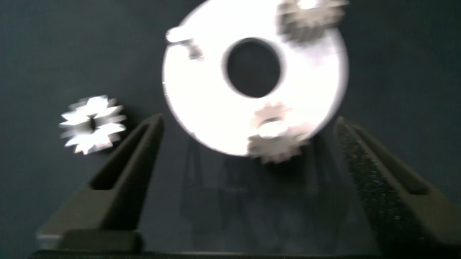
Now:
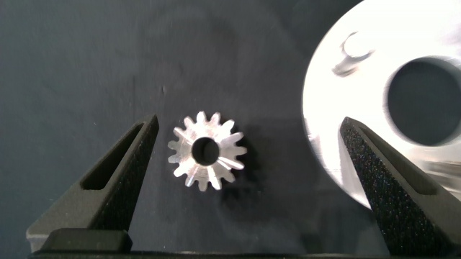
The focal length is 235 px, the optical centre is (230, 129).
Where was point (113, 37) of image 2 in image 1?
[27, 57]
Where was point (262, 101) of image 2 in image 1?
[142, 87]
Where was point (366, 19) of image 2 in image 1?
[202, 17]
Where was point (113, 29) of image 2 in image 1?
[26, 52]
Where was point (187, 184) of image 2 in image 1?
[75, 151]
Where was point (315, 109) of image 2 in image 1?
[174, 85]
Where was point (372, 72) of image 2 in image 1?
[211, 53]
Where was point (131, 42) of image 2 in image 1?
[41, 59]
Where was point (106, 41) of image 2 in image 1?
[22, 61]
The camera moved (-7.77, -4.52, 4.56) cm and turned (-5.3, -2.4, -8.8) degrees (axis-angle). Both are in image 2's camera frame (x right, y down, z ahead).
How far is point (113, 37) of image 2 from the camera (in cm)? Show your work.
Match in image 1: (27, 57)
Lens distortion: small
With the camera's turn undone = (27, 57) rotated by (5.3, 2.4, 8.8) degrees = (51, 5)
Disparity in x = 51 - 113 = -62 px
Pixels from centre = 51 - 230 = -179 px
Depth = (focal length * move right - pixels from centre * move ahead) / disparity = (235 * (-7.77) - (-179) * 4.56) / (-62) = (-1825.95 - (-816.24)) / (-62) = -1009.71 / (-62) = 16.3 cm
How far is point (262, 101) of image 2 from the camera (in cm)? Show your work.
Match in image 1: (142, 87)
Lens distortion: small
With the camera's turn undone = (142, 87) rotated by (5.3, 2.4, 8.8) degrees = (160, 52)
Disparity in x = 160 - 262 = -102 px
Pixels from centre = 160 - 230 = -70 px
Depth = (focal length * move right - pixels from centre * move ahead) / disparity = (235 * (-7.77) - (-70) * 4.56) / (-102) = (-1825.95 - (-319.2)) / (-102) = -1506.75 / (-102) = 14.8 cm
